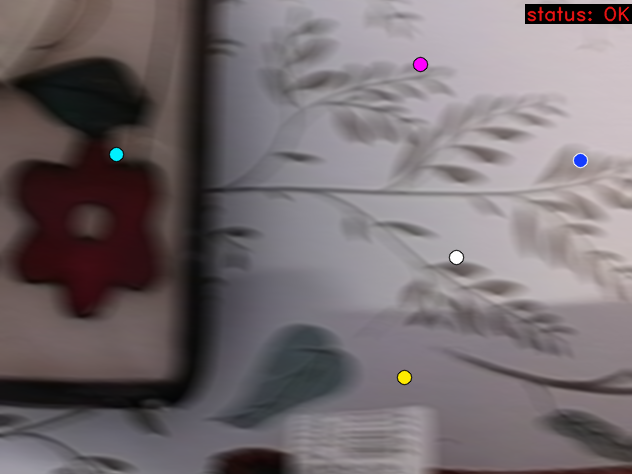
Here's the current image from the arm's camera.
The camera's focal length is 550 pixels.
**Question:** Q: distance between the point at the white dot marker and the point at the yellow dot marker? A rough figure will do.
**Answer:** roughly 30mm

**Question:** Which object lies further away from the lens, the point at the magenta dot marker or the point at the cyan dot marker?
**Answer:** the point at the magenta dot marker

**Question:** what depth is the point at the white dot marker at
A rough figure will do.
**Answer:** roughly 126mm

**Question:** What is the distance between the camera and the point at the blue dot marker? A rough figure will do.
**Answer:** roughly 130mm

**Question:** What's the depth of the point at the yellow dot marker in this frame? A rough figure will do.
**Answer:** roughly 122mm

